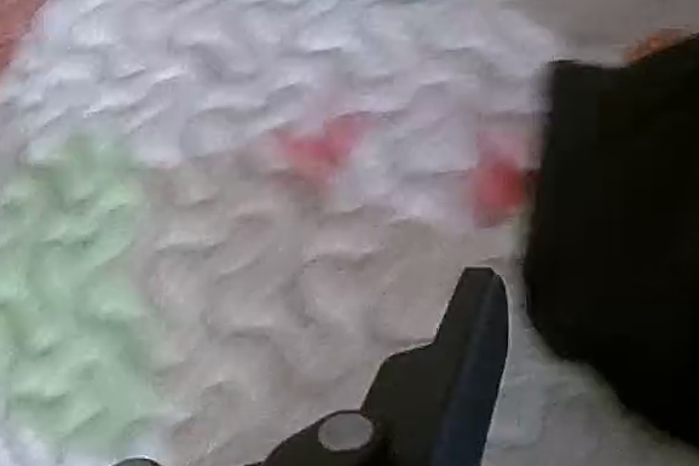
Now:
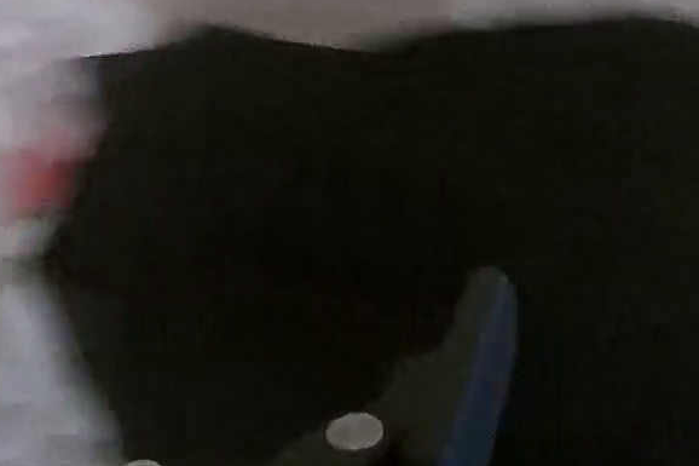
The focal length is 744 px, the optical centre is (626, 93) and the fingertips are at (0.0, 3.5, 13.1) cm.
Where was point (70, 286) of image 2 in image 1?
[551, 275]
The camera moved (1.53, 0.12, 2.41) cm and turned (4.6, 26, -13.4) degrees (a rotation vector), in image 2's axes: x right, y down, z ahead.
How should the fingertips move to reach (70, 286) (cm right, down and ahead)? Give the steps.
Same point in image 1: (551, 275)
Lens distortion: too large to triangulate
Depth by eye ≈ 12.6 cm
Right of the camera ≈ -12.2 cm
Down from the camera ≈ 4.2 cm
Offset = (right, down, depth) - fingertips = (-12.2, 4.2, 12.6) - (0.0, 3.5, 13.1) = (-12.2, 0.7, -0.5) cm
Is that point where the fingertips would close? no
